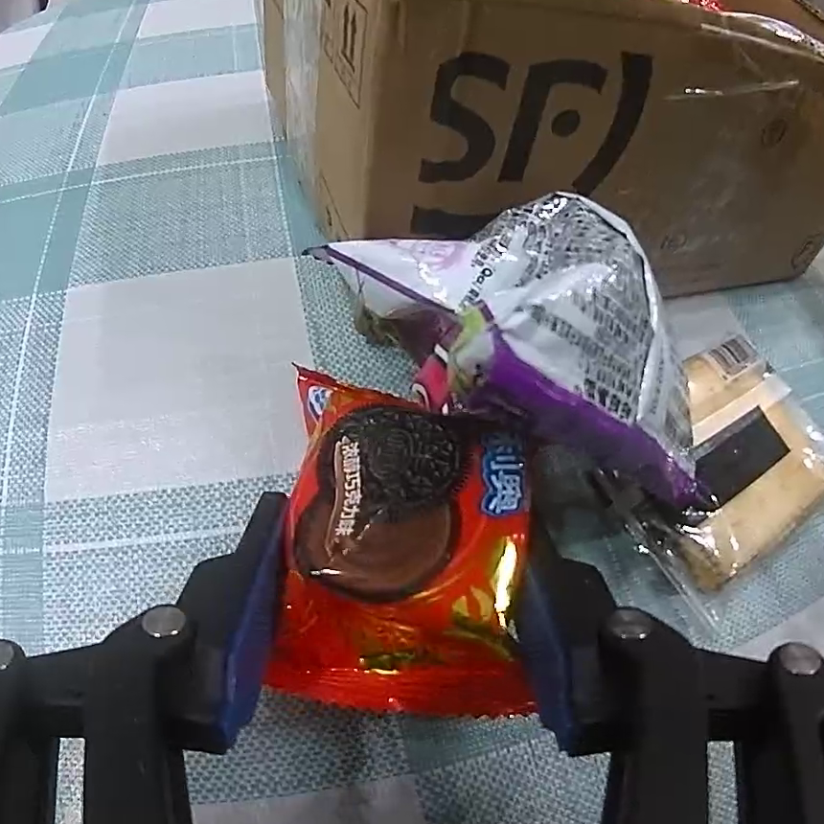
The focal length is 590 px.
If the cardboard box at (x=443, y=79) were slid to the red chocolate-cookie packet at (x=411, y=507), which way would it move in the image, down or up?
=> Down.
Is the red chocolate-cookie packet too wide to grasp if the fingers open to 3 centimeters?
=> Yes.
